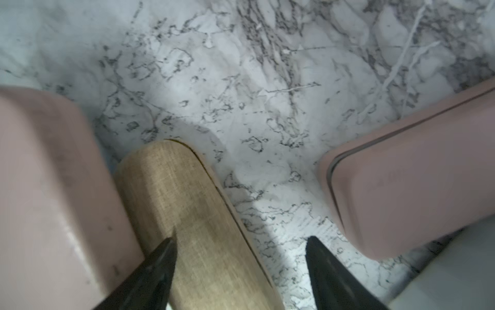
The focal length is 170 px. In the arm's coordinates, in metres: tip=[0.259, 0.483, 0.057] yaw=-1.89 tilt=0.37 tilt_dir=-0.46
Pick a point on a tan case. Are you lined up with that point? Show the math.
Tan case: at (187, 204)
Going straight down, the gripper lands at: (242, 236)
Gap right in the image ≈ -0.033 m
Gap up in the image ≈ 0.021 m
Image right, in the arm's axes = (cos(yaw), sin(yaw)) = (cos(-1.89), sin(-1.89)) = (-0.314, -0.949)
Image up, in the arm's axes = (-sin(yaw), cos(yaw)) = (0.949, -0.314)
Move = gap right × image right + gap up × image up = -0.033 × (-0.314, -0.949) + 0.021 × (0.949, -0.314) = (0.030, 0.025) m
Target = tip + move = (0.259, 0.483) + (0.030, 0.025) = (0.289, 0.508) m
Distance to move = √(0.030² + 0.025²) = 0.039 m
Lined up (within 0.02 m)? 0.039 ≥ 0.02, so no
